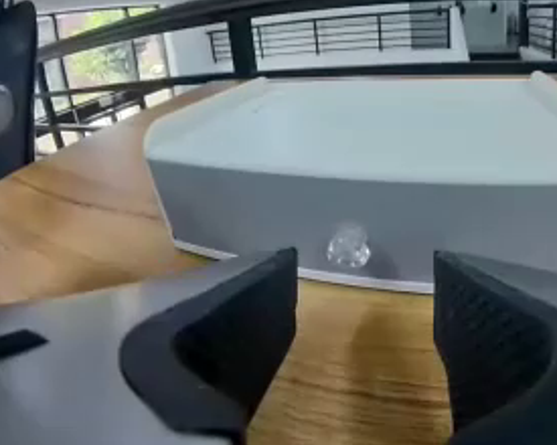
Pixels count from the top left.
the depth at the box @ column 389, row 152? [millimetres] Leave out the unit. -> 125
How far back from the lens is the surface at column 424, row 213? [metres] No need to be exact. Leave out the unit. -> 0.12
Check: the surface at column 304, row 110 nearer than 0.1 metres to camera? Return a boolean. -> False
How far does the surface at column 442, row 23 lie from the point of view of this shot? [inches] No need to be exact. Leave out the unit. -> 170
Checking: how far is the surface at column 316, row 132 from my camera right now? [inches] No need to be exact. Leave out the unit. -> 6
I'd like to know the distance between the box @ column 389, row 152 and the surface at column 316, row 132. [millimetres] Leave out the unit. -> 47
